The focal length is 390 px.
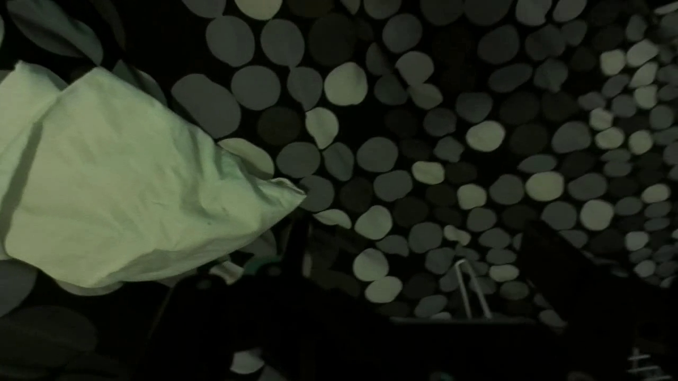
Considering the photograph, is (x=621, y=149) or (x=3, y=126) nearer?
(x=3, y=126)

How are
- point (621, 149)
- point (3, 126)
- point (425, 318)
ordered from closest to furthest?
1. point (3, 126)
2. point (621, 149)
3. point (425, 318)

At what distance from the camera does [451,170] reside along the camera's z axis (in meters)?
0.513

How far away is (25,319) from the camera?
45.7 centimetres

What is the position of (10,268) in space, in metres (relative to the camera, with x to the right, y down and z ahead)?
(-0.370, 0.085, 0.433)

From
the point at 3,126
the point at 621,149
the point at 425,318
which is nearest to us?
the point at 3,126

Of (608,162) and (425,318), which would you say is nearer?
(608,162)

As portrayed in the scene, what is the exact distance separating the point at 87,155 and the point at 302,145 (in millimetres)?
232

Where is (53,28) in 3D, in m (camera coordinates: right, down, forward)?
(-0.296, -0.168, 0.398)

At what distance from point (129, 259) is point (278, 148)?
21.0 centimetres

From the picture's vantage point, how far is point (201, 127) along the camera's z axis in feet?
1.517

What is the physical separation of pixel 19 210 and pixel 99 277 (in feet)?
0.348

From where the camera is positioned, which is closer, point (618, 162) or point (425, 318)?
point (618, 162)

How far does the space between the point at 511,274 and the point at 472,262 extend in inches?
2.70

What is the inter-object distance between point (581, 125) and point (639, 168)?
108mm

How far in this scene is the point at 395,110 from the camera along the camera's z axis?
0.468 meters

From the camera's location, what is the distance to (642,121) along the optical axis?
0.466 metres

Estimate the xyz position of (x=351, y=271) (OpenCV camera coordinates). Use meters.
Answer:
(0.014, 0.118, 0.579)

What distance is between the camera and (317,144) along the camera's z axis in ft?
1.602

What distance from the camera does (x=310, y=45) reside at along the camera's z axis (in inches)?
16.95

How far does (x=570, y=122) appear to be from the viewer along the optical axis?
470mm

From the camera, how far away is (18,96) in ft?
1.261

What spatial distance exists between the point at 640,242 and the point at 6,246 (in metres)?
0.806
